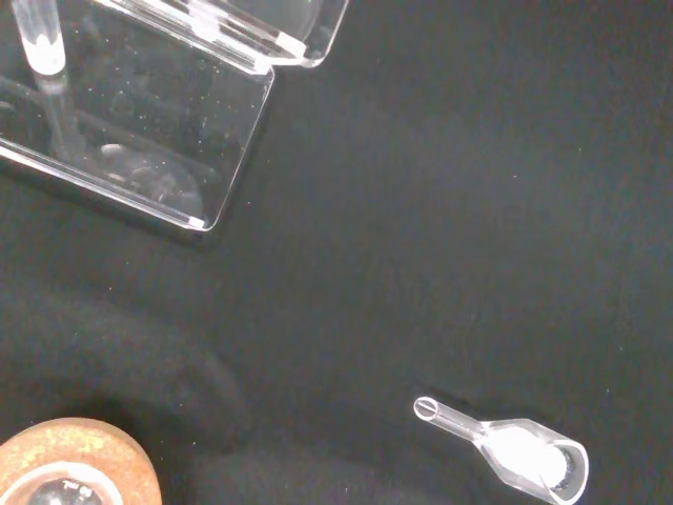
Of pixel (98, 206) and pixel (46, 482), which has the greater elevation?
Pixel (46, 482)
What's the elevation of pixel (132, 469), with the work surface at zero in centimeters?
Around 2.6 cm
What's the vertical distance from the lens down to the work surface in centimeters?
Around 31.8 cm
